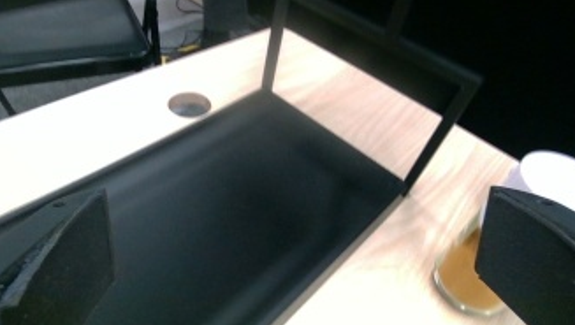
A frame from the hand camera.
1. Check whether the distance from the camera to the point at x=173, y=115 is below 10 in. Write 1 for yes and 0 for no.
0
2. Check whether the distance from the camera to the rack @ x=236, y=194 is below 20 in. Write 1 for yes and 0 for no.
1
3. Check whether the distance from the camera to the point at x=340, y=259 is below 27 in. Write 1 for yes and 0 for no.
1
